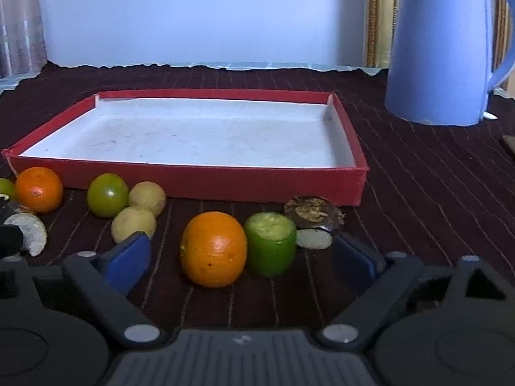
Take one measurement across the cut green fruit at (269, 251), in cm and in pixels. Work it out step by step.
True size: about 3.8 cm
Endpoints: (269, 212), (269, 277)
Apparent size = 277 - 212 = 65 px
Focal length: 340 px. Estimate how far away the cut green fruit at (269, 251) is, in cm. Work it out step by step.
Distance = focal length * true size / apparent size = 340 * 3.8 / 65 = 19.9 cm
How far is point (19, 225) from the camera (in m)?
0.18
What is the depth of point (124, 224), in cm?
19.8
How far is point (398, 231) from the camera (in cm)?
21.3
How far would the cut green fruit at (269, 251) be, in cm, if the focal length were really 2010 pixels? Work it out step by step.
Distance = focal length * true size / apparent size = 2010 * 3.8 / 65 = 117.5 cm
